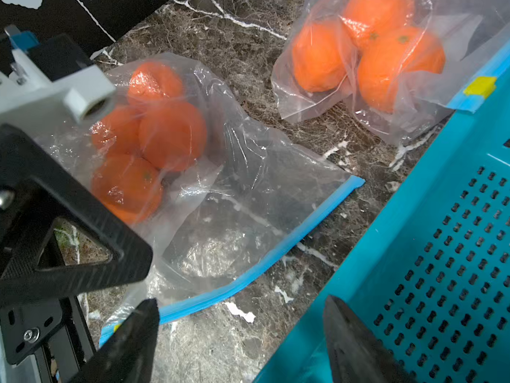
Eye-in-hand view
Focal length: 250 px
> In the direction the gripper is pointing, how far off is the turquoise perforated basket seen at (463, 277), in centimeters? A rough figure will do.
Still 9 cm.
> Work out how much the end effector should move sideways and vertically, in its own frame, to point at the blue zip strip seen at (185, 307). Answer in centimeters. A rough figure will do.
The sideways and vertical offset from the gripper's axis to the blue zip strip seen at (185, 307) is 5 cm to the left and 12 cm down.
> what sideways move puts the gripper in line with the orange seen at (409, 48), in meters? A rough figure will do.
Roughly 0.16 m to the right.
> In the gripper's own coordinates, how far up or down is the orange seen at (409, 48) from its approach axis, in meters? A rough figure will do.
The up/down offset of the orange seen at (409, 48) from the tool axis, in the end effector's frame, is 0.08 m up.
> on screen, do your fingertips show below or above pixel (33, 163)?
The fingertips appear below pixel (33, 163) in the 2D image.
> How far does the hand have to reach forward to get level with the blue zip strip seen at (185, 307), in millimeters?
About 88 mm.
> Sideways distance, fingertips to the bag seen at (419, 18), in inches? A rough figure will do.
Around 7 in to the right.
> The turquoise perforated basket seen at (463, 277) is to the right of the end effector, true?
yes
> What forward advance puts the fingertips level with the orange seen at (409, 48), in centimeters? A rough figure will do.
Estimated 19 cm.
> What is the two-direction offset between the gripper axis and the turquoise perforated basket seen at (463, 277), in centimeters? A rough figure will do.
It's 19 cm to the right and 8 cm down.
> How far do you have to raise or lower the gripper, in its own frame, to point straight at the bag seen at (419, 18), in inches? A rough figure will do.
The up/down move of the end effector in its own frame that lines it up with the bag seen at (419, 18) is 4 in up.
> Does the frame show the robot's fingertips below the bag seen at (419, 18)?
Yes.
